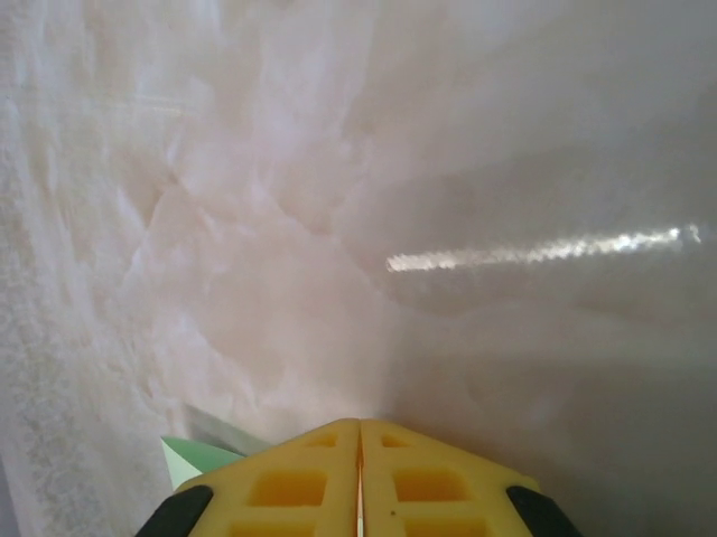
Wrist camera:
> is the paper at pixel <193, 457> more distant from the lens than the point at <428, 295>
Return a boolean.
true
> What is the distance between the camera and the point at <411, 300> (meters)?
The depth is 0.082 m.
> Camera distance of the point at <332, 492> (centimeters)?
It's about 6.2 cm away.
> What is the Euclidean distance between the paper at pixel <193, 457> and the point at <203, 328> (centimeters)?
Around 4.6 cm, point to point.
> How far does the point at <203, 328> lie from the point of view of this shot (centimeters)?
The depth is 13.5 cm.
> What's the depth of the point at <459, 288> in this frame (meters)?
Around 0.075 m.
